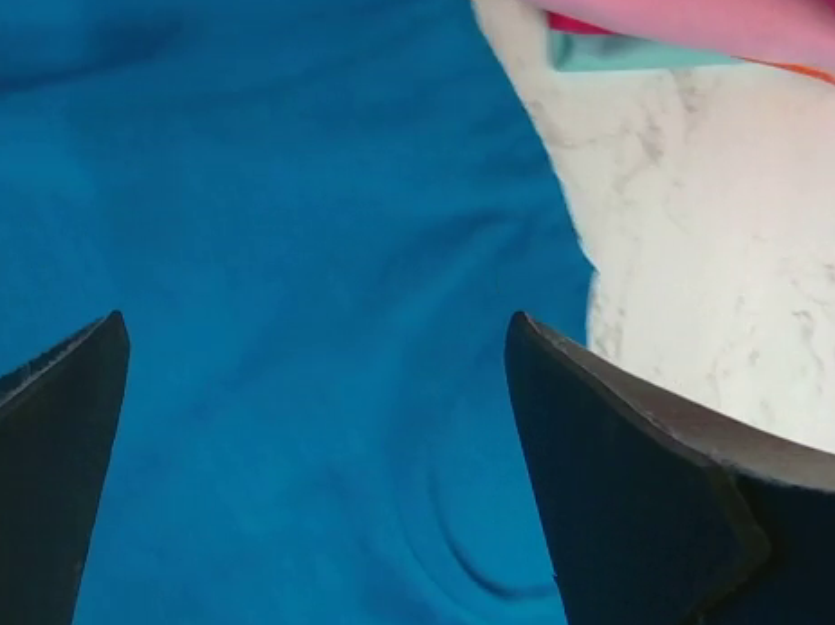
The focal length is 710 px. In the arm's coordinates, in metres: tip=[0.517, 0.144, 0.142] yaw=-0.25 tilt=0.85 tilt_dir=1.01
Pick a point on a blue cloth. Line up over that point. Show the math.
Blue cloth: pixel (201, 218)
Going straight down, the gripper lands at: (216, 277)
Error right in the image ≈ -0.004 m
Error up in the image ≈ 0.021 m
Image right, in the arm's axes = (cos(yaw), sin(yaw)) = (cos(-0.25), sin(-0.25)) = (0.969, -0.247)
Image up, in the arm's axes = (-sin(yaw), cos(yaw)) = (0.247, 0.969)
Move = error right × image right + error up × image up = -0.004 × (0.969, -0.247) + 0.021 × (0.247, 0.969) = (0.001, 0.021) m
New position = tip + move = (0.517, 0.144) + (0.001, 0.021) = (0.518, 0.165) m
Distance to move = √(0.001² + 0.021²) = 0.021 m
Lined up before the move (within 0.02 m)? 0.021 ≥ 0.02, so no
